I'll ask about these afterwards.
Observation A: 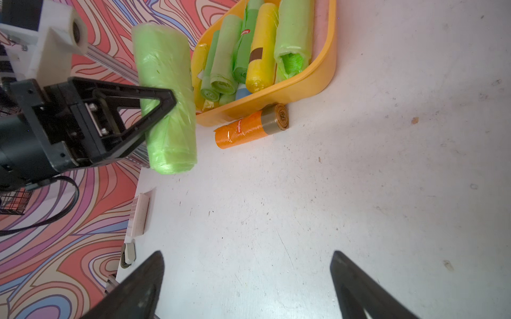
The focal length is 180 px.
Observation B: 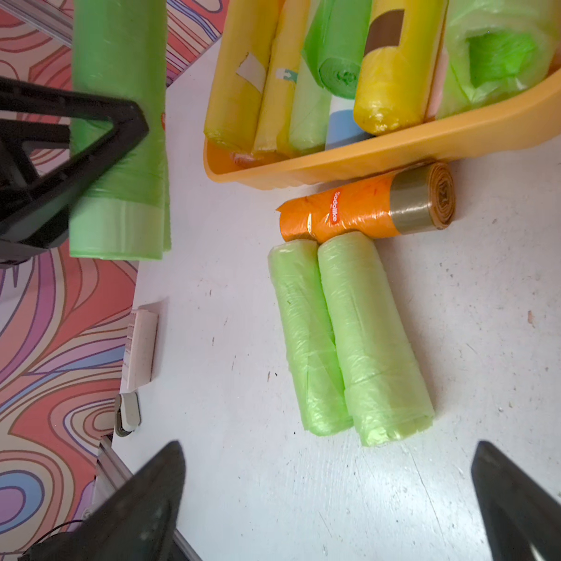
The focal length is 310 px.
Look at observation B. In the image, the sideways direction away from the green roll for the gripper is left.
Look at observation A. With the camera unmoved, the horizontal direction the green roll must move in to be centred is right.
